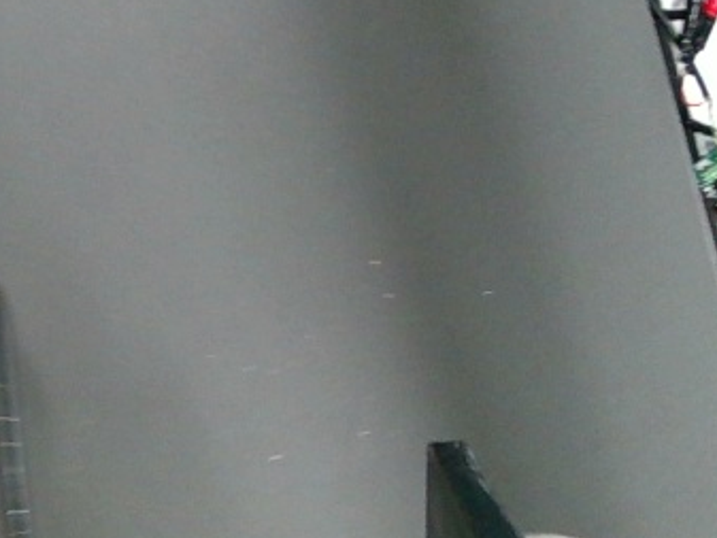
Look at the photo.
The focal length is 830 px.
<question>Is pixel <522, 422> nearer to the camera than pixel <375, 54>, or the other way round?
A: pixel <522, 422>
B: pixel <375, 54></question>
<answer>B</answer>
<question>Is pixel <690, 41> nearer to the camera than pixel <160, 7>, or the other way round?
A: pixel <160, 7>
B: pixel <690, 41></question>
<answer>A</answer>
<question>Pixel <356, 7>: less than 31 cm from camera?
A: Yes
B: No</question>
<answer>B</answer>
<question>How far back from the lens is pixel <492, 269>?
A: 88 cm
B: 53 cm
C: 32 cm
D: 20 cm</question>
<answer>B</answer>
<question>What distance separates pixel <386, 281> from the camera?
A: 51 cm
B: 25 cm</question>
<answer>A</answer>
